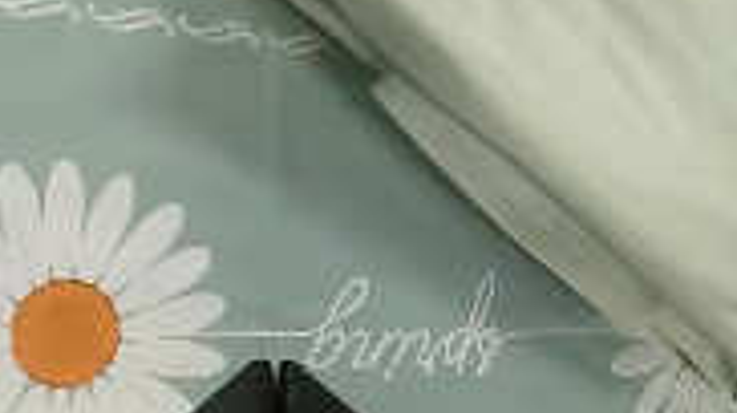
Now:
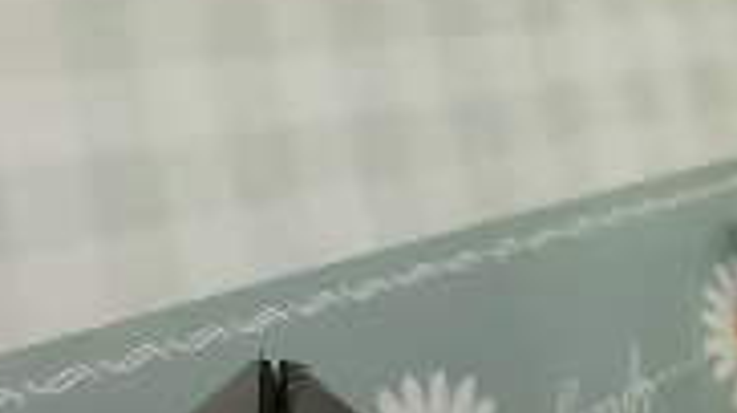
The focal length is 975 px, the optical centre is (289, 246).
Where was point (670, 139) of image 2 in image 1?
out of view
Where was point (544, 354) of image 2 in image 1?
out of view
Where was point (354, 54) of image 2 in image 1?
out of view
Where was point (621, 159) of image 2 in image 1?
out of view
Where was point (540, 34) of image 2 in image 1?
out of view
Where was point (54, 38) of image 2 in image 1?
out of view
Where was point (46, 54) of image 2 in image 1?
out of view
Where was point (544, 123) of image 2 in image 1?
out of view
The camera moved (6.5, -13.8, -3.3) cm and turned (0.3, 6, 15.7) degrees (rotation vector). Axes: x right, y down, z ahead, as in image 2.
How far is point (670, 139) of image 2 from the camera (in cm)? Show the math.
Match in image 1: out of view, so can't triangulate
Estimated depth ≈ 67.3 cm
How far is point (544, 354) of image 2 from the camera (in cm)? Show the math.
Match in image 1: out of view, so can't triangulate
Estimated depth ≈ 57.9 cm
